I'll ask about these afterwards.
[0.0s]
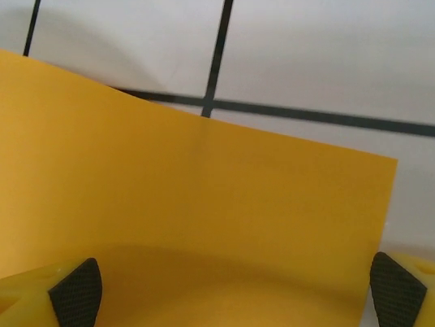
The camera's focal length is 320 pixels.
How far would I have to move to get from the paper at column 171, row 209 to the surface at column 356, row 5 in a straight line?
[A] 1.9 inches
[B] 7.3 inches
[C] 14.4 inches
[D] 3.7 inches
D
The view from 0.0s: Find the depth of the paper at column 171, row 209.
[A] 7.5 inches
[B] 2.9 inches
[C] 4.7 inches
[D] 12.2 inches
C
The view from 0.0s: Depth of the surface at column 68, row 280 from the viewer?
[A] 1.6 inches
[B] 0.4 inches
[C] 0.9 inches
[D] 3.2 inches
D
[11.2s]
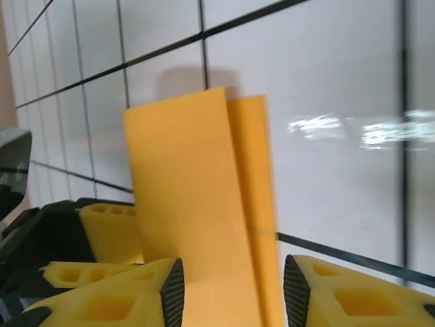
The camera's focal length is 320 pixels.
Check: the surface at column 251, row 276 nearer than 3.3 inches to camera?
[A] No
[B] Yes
A
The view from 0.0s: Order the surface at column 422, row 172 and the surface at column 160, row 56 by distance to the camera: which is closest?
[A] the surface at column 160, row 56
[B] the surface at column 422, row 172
B
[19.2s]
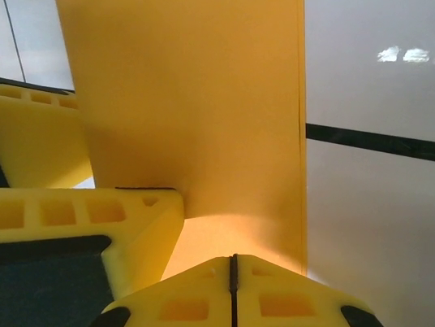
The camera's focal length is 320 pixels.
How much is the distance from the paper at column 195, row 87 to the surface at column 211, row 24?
0.7 inches.
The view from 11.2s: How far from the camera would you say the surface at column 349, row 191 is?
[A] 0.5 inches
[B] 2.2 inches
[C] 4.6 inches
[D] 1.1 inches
C
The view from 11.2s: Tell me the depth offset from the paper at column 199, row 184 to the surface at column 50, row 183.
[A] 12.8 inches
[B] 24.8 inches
A
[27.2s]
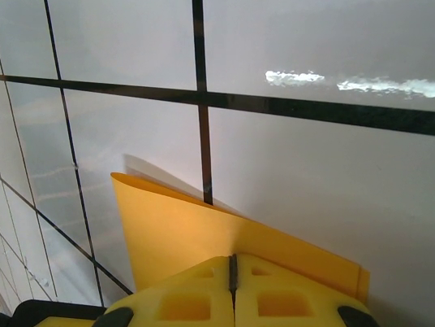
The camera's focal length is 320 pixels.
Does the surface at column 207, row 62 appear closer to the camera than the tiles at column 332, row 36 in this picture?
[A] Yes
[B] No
B
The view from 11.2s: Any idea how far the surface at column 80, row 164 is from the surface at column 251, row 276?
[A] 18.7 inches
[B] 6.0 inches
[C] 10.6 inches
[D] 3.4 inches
C
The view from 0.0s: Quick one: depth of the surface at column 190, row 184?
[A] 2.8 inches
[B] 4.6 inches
B
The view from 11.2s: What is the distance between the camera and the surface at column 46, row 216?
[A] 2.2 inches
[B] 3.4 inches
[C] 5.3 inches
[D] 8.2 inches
D
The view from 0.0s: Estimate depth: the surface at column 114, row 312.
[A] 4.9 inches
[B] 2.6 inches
A
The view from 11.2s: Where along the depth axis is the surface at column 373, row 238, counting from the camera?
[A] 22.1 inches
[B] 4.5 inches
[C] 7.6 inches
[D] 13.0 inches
B
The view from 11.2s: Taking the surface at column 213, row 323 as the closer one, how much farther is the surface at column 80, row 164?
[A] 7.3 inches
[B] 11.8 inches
A
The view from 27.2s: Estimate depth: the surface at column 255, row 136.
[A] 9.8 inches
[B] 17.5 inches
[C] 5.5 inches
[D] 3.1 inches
D
